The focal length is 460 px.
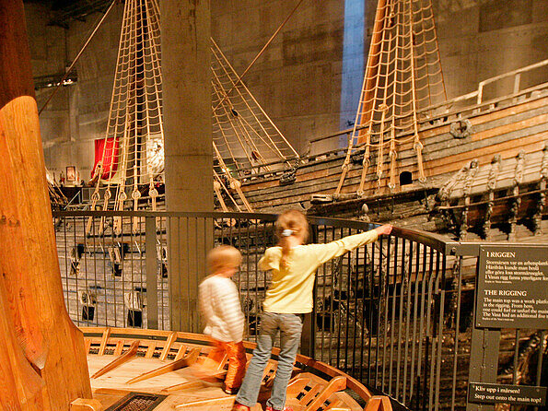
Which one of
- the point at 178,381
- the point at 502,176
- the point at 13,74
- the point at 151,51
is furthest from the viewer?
the point at 151,51

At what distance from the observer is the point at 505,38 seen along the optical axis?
37.7 ft

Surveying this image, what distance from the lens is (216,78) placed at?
12516 millimetres

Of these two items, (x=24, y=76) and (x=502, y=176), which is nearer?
(x=24, y=76)

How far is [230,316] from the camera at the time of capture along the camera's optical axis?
2.96 metres

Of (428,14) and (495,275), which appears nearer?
(495,275)

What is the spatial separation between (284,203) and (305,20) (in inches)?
226

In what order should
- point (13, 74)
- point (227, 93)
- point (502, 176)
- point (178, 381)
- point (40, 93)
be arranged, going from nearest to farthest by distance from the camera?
point (13, 74) < point (178, 381) < point (502, 176) < point (227, 93) < point (40, 93)

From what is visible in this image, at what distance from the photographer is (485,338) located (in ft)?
9.06

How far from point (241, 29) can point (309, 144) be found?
4722 millimetres

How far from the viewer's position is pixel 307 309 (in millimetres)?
2959

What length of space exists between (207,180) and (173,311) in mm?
1930

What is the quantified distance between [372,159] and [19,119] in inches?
374

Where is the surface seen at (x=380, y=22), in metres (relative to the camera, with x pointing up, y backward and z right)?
(4.31, -11.44, 2.49)

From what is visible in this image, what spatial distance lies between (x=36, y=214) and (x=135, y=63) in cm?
955

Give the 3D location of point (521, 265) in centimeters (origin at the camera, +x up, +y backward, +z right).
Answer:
(-35, -270, 140)

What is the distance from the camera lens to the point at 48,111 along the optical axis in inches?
822

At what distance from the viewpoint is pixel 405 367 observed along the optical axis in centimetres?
291

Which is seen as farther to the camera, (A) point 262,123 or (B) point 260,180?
(A) point 262,123

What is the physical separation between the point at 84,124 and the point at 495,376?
20314 millimetres

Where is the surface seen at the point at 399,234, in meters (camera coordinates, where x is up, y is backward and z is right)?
(-0.21, -3.17, 0.84)

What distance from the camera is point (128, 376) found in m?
3.52

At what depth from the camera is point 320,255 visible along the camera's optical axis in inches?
114
